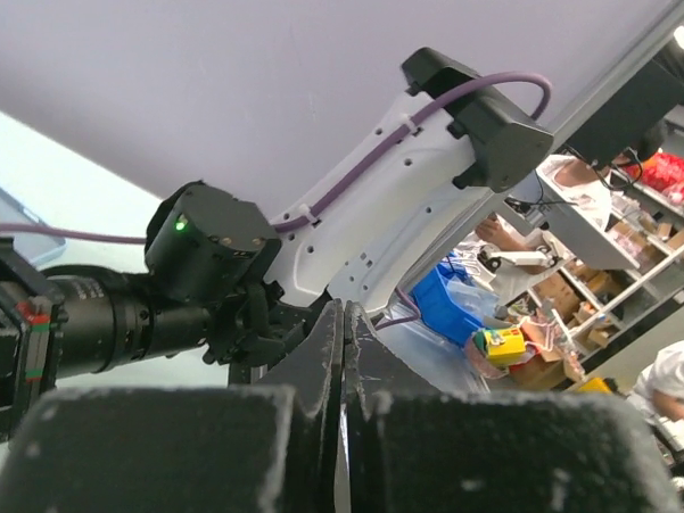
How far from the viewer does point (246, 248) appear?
0.846ft

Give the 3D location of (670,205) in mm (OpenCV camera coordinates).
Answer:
(2768, -431, 3631)

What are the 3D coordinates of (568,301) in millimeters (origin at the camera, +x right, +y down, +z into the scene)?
(2115, 421, 4093)

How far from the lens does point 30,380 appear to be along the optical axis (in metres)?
0.189

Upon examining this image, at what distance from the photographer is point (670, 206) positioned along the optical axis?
11.890 feet

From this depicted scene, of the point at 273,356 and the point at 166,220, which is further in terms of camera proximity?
the point at 273,356

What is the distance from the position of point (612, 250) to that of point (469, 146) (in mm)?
821

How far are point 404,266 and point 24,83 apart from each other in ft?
1.928

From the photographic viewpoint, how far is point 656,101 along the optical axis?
79.9 centimetres

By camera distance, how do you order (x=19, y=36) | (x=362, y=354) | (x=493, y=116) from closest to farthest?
(x=362, y=354) → (x=493, y=116) → (x=19, y=36)

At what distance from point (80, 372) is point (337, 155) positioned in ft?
1.873

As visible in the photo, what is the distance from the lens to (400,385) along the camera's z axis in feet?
0.253

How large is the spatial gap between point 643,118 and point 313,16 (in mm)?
655

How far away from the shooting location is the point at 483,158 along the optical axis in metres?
0.313

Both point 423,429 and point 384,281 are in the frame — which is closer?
point 423,429

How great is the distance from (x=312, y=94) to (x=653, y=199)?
13.594 feet

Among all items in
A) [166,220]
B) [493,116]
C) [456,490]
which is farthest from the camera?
[493,116]

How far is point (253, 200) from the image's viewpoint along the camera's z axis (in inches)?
30.31

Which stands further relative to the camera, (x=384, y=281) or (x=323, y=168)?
(x=323, y=168)

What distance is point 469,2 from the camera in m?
0.625

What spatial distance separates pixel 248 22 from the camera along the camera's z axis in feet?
1.990

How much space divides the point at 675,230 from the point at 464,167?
424.2 centimetres

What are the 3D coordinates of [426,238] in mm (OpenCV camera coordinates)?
(79, -18, 419)
